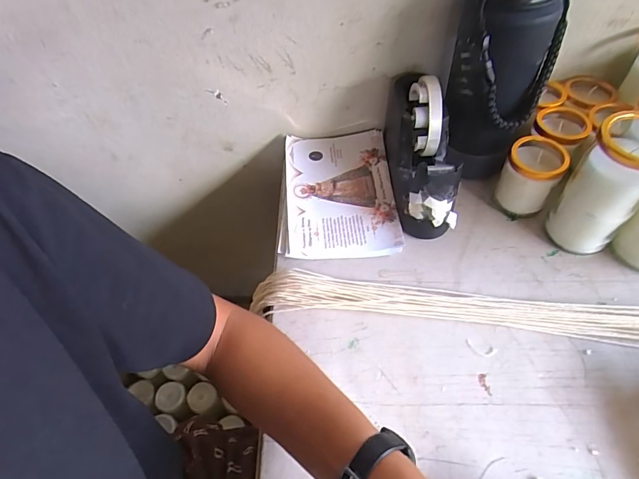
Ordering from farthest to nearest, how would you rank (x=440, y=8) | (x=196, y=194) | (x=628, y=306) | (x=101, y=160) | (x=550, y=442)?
1. (x=196, y=194)
2. (x=101, y=160)
3. (x=440, y=8)
4. (x=628, y=306)
5. (x=550, y=442)

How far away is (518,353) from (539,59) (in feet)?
1.000

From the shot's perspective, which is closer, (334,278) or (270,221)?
(334,278)

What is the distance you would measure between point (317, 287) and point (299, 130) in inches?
10.95

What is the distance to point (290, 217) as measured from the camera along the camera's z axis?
0.510m

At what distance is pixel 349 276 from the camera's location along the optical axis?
45.6cm

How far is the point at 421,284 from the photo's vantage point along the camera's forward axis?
1.484ft

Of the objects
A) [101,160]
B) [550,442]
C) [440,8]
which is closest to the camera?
[550,442]

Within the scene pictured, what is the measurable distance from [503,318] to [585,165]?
177mm

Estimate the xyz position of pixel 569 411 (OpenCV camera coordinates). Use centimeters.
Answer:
(22.7, 15.6, 36.7)

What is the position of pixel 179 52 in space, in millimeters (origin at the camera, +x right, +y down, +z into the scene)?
(-179, -239, 517)

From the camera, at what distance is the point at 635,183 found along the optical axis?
36.8cm

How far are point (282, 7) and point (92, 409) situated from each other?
0.448 metres

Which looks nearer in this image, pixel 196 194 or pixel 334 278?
pixel 334 278

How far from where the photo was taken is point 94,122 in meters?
0.604

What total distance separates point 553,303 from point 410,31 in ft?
1.199

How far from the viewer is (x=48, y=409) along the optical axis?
0.693 feet

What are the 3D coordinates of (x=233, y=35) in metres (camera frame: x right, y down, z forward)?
(-0.107, -0.253, 0.502)

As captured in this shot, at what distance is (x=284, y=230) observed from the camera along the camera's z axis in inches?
19.63

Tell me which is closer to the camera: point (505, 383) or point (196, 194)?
point (505, 383)

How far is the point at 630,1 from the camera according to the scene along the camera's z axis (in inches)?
18.97

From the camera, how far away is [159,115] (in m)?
0.592

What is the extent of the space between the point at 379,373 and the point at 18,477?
0.287 metres
